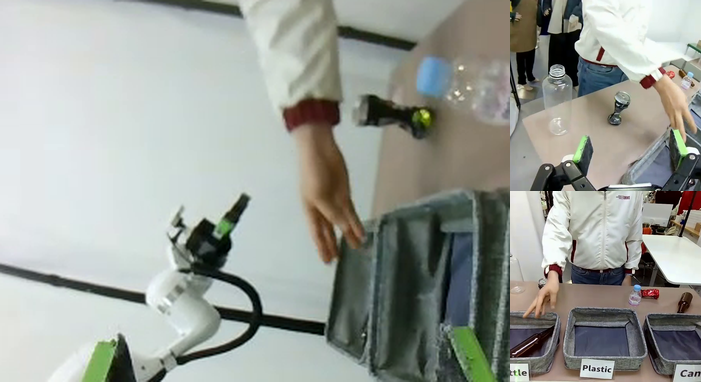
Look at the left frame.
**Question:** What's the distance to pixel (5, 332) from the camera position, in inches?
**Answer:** about 60.4 inches

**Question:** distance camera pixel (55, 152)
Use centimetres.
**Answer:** about 155.4 centimetres

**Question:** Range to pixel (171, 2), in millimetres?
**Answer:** about 1664 millimetres

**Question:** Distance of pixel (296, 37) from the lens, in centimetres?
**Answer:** about 73.4 centimetres

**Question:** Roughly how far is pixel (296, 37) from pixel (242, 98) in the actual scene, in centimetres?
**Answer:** about 91.1 centimetres

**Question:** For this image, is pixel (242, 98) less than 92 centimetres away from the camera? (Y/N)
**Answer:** N

